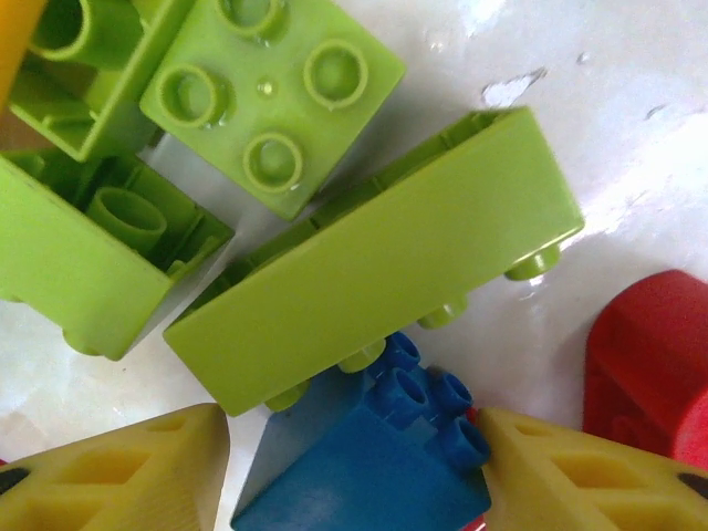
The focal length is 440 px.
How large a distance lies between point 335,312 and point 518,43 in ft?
0.199

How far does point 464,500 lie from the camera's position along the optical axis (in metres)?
0.077

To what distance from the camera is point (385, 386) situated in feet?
0.249

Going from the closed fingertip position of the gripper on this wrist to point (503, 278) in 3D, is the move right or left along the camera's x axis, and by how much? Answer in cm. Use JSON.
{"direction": "right", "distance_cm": 3.4}

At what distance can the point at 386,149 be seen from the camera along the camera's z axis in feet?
0.289

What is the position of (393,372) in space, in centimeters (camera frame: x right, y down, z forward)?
(0.8, 1.8, 7.8)

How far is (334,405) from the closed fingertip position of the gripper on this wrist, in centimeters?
1.8

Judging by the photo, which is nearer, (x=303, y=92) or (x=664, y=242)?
(x=303, y=92)

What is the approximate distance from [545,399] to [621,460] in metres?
0.035

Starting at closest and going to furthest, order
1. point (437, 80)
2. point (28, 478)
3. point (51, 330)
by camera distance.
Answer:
point (28, 478) → point (437, 80) → point (51, 330)

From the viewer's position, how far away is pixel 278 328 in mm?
68

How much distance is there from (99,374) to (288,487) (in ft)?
0.210

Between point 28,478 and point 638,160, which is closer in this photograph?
point 28,478

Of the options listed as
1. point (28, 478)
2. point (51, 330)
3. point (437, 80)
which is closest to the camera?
point (28, 478)

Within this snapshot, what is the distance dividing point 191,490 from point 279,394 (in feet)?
0.079

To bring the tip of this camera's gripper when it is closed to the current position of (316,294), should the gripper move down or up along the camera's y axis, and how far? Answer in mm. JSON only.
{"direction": "up", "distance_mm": 30}

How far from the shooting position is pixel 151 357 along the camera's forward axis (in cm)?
10.8

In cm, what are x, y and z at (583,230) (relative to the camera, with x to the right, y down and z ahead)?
(5.0, -0.8, 9.1)

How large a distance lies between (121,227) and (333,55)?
0.044 m

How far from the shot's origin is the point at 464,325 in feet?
0.326

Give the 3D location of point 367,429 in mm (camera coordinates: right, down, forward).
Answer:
(4, 27, 73)

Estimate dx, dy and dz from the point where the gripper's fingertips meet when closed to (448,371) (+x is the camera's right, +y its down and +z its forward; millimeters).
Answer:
(23, -10, 10)

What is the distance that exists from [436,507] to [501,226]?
0.052 meters

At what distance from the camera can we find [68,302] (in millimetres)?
69

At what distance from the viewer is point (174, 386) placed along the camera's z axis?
0.362ft

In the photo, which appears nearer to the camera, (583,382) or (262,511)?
(262,511)

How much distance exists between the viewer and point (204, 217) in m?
0.092
